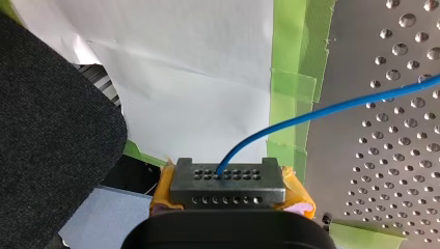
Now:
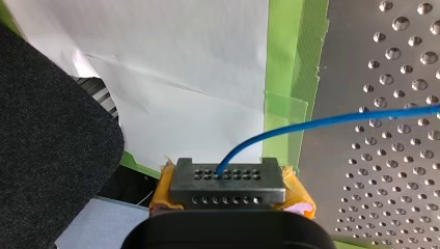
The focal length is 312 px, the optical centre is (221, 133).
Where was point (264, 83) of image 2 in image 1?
[270, 60]
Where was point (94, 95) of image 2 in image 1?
[96, 83]
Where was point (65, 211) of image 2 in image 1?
[69, 200]
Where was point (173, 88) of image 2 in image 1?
[176, 71]
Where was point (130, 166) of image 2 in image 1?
[134, 155]
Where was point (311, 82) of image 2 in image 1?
[320, 56]
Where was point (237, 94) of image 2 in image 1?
[242, 74]
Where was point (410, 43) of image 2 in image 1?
[426, 7]
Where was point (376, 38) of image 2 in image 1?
[389, 5]
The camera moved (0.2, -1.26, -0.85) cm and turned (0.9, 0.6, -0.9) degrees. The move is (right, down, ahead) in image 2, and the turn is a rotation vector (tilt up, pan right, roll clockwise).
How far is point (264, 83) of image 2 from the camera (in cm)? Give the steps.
Same point in image 1: (270, 60)
Lens distortion: small
With the camera's turn undone = (270, 60) rotated by (-0.9, -0.6, 0.9) degrees = (268, 66)
Disparity in y = 66 - 83 = -17 px
Pixels from centre = 66 - 133 = -67 px
Depth = (focal length × move down - pixels from centre × move ahead) / disparity = (312 × (-1.26) - (-67) × (-0.85)) / (-17) = (-393.12 - 56.95) / (-17) = -450.07 / (-17) = 26.5 cm
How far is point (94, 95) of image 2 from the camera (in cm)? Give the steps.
Same point in image 1: (96, 83)
Lens distortion: small
With the camera's turn undone = (96, 83) rotated by (-0.9, -0.6, 0.9) degrees = (93, 86)
Disparity in y = 86 - 95 = -9 px, too small to triangulate
Depth ≈ 47.9 cm
